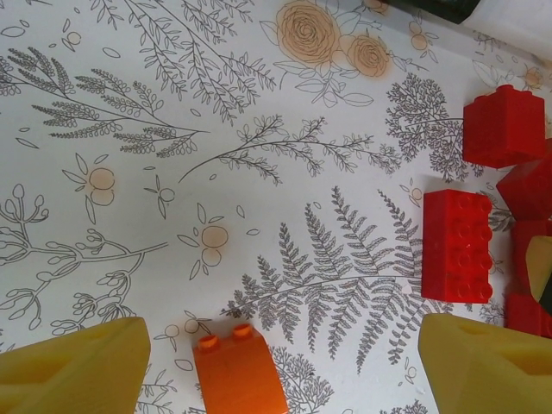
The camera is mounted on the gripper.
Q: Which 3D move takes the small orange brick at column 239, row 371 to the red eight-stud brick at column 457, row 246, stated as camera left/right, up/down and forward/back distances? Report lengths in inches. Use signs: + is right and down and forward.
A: 4.6, -1.8, 2.0
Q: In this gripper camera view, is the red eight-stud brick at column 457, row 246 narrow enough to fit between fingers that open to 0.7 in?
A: No.
